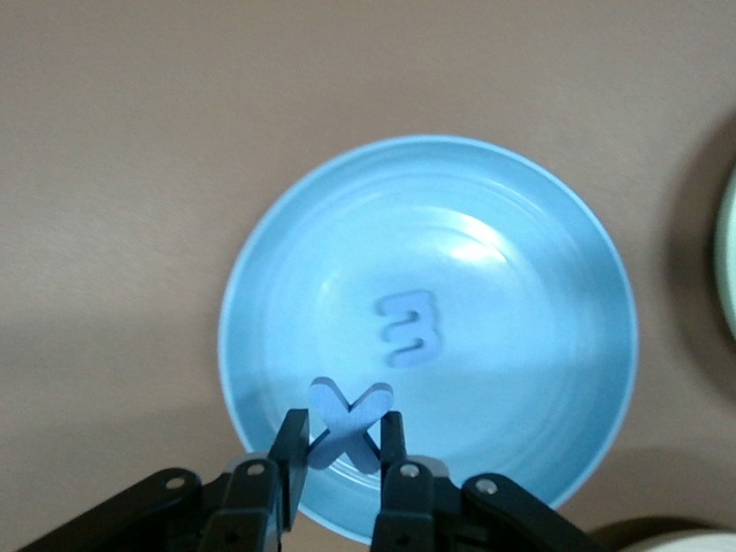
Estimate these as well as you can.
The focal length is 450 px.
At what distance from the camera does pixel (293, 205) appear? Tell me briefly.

Measured from the camera, pixel (293, 205) is 21.3 centimeters away.

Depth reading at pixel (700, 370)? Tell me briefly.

The scene depth at pixel (700, 370) is 24.4 centimeters.

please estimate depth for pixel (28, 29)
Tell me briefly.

In camera coordinates, pixel (28, 29) has a depth of 21.8 centimeters.

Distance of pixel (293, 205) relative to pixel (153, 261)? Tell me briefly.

Straight-line distance, pixel (153, 261) to pixel (293, 205): 8.0 centimeters.

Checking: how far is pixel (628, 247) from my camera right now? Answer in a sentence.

From the viewpoint of this photo, pixel (628, 247) is 23.8 centimeters away.

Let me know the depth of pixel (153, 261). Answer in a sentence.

The estimated depth of pixel (153, 261) from the camera is 22.7 centimeters.

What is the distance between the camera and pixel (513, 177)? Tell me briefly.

The z-distance from the camera to pixel (513, 177) is 21.2 centimeters.

